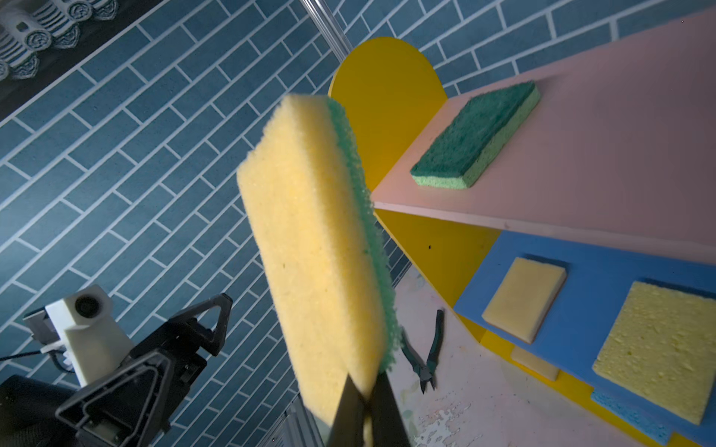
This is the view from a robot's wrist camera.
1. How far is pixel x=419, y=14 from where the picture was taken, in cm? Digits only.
46.8
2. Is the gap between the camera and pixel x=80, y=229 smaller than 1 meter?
yes
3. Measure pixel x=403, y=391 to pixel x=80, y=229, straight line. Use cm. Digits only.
73.1
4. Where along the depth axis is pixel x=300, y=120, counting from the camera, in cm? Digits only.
6.8
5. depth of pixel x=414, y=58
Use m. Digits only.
0.341
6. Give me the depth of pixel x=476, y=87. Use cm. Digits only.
50.1
